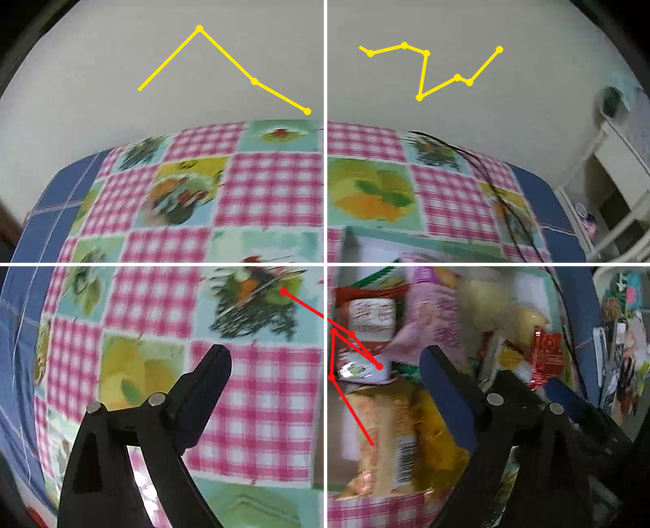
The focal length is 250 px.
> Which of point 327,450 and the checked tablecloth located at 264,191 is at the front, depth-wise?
Point 327,450
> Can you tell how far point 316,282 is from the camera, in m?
Around 0.239 m
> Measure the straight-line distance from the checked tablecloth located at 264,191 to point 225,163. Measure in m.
Around 0.085 m
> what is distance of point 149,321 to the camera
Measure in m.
Around 0.206 m
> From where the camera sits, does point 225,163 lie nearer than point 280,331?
No
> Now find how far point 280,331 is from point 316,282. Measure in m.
Around 0.058 m
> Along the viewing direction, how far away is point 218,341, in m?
Around 0.207 m
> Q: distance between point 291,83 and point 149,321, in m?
Around 0.373 m
